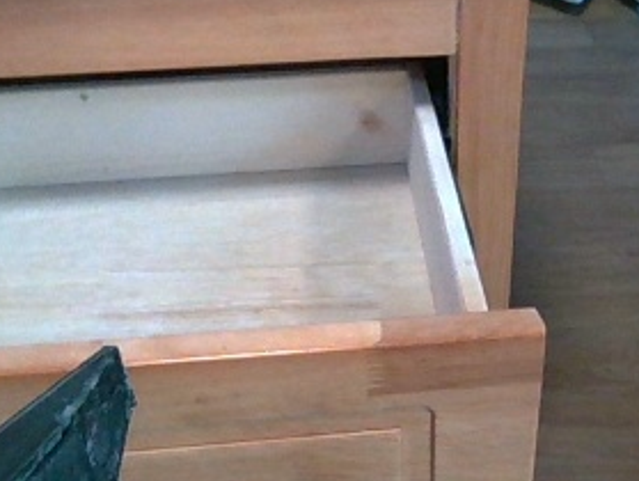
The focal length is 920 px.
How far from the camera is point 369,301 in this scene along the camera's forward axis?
478mm

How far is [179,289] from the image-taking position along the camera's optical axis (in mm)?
500

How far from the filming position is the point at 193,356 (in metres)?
0.31

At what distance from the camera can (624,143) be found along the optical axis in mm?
1163

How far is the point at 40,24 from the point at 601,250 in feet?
2.27

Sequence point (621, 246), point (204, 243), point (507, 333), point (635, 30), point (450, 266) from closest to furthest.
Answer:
point (507, 333)
point (450, 266)
point (204, 243)
point (621, 246)
point (635, 30)

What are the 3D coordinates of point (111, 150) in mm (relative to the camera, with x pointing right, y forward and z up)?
(-126, 570, 56)

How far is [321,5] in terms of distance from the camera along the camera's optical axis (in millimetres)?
461

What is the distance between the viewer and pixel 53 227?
55.4 cm

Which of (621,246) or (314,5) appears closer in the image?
(314,5)

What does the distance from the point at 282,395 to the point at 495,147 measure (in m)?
0.25

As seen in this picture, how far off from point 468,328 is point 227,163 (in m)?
0.30

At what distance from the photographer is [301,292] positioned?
0.49 meters

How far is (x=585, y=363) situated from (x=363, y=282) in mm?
427

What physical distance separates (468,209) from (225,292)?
0.498 feet

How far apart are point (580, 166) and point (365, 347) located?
886 mm

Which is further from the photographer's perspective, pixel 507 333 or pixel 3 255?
pixel 3 255

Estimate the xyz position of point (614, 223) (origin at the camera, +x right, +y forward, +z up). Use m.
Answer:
(0.337, 1.016, 0.019)

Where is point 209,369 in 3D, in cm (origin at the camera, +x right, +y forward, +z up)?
(-3.5, 30.7, -4.2)

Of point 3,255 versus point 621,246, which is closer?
point 3,255

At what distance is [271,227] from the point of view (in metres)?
0.54

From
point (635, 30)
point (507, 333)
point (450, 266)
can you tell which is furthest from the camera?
point (635, 30)

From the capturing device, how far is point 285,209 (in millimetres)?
550
